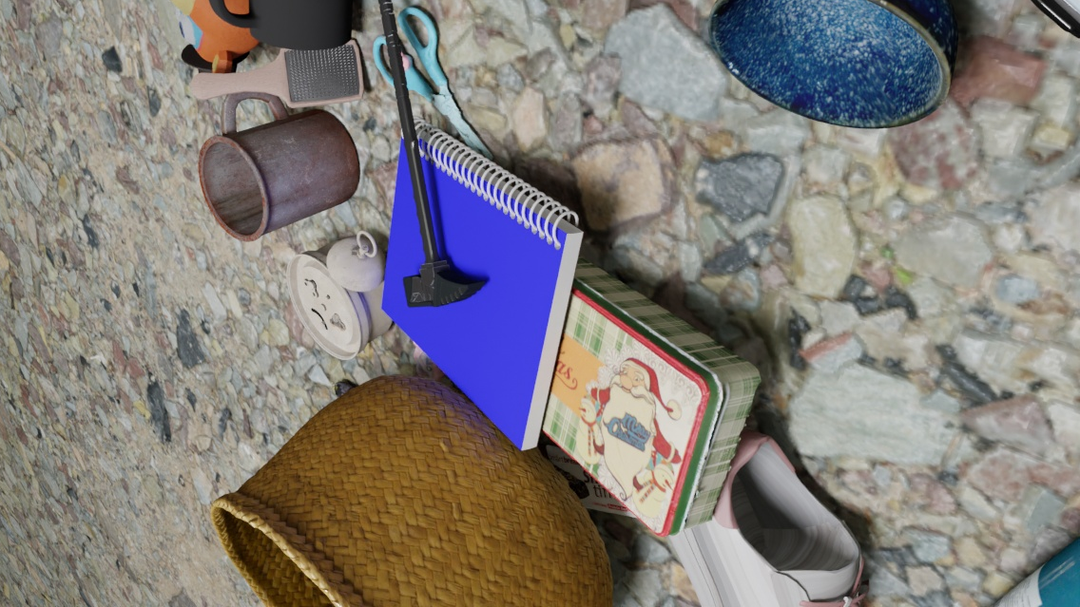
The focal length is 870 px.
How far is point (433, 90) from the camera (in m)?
0.645
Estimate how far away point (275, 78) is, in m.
0.683
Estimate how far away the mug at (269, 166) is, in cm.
73.8
